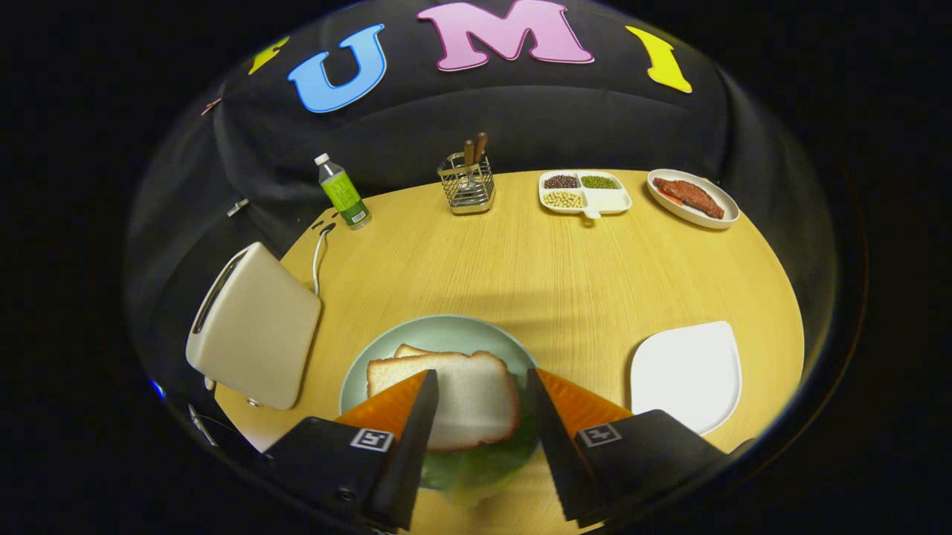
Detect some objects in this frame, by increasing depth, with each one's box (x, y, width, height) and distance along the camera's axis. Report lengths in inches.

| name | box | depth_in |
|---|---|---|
| white bread slice | [367, 351, 153, 100] | 6.0 |
| white divided tray | [538, 169, 94, 50] | 14.3 |
| green labeled bottle | [315, 153, 56, 77] | 16.1 |
| metal wire utensil basket | [437, 152, 58, 62] | 16.4 |

